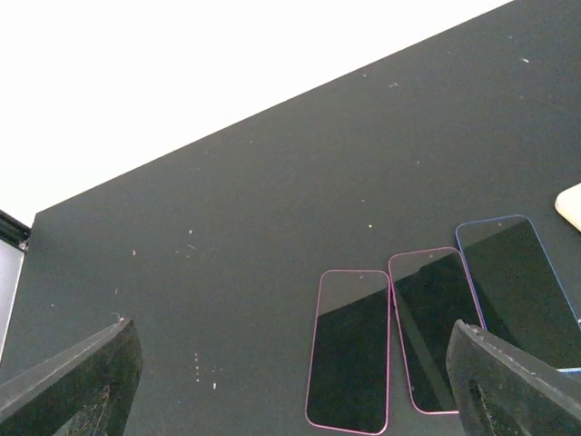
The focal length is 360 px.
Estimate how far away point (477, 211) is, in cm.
37.8
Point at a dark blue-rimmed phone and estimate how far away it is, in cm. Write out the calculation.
Position in the image: (519, 277)
Edges: (481, 314), (558, 279)
Apparent size = sqrt((558 - 481)**2 + (314 - 279)**2) = 85 px
Real size ~ 7.5 cm
Depth = focal length * real size / apparent size = 360 * 7.5 / 85 = 31.8 cm
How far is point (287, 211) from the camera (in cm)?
45.3
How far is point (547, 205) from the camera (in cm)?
35.9
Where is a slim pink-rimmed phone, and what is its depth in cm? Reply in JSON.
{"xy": [350, 352], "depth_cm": 33.2}
